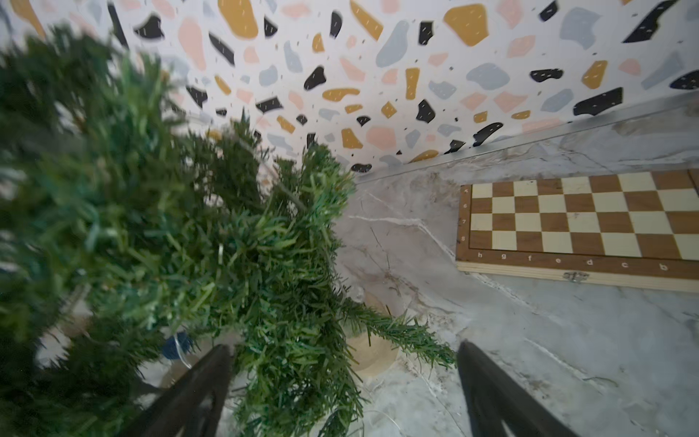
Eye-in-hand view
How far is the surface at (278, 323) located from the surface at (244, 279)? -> 3 cm.
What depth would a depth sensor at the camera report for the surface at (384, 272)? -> 40 cm.
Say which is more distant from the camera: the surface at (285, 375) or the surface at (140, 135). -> The surface at (285, 375).
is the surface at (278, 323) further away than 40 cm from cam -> No.
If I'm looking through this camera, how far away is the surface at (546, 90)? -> 37 cm.
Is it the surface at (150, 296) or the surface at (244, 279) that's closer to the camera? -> The surface at (150, 296).
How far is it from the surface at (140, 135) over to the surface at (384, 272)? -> 35 cm.
